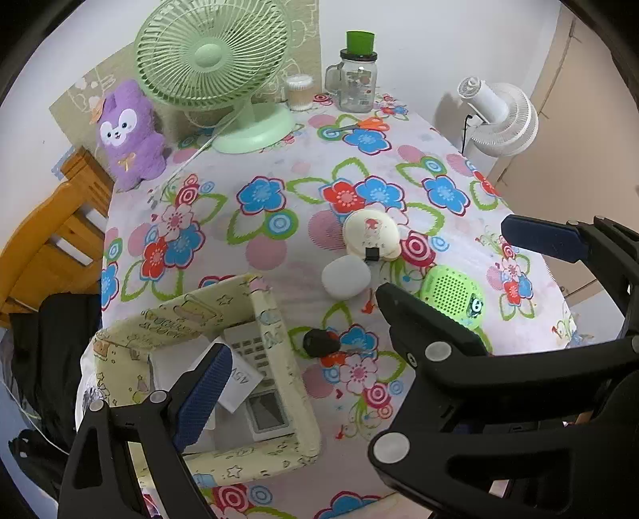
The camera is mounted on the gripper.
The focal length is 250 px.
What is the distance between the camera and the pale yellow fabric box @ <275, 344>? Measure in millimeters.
About 169 mm from the camera.
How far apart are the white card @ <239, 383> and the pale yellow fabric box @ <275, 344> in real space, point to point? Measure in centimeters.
I'd say 5.9 cm.
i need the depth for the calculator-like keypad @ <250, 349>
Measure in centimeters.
I'd say 23.2 cm.
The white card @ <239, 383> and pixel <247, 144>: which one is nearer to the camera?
The white card @ <239, 383> is closer.
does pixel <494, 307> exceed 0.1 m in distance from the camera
Yes
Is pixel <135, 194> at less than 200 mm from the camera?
No
